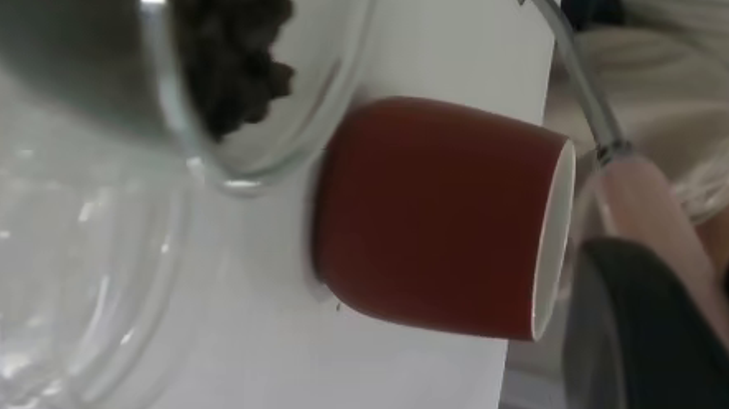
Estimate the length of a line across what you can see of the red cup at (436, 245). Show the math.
Actual size ≈ 8.9 cm
Edge pixels: (422, 327), (461, 106)
Apparent size = √((461 − 422)² + (327 − 106)²) = 224 px
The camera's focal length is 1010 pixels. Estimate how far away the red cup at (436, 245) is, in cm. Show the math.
Distance = focal length × actual size ÷ apparent size = 1010 × 8.9 ÷ 224 = 40.1 cm
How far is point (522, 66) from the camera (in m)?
0.805
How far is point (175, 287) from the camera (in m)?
0.304
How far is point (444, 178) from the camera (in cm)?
38.3
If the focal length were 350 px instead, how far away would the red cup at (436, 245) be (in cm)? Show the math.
Distance = focal length × actual size ÷ apparent size = 350 × 8.9 ÷ 224 = 13.9 cm
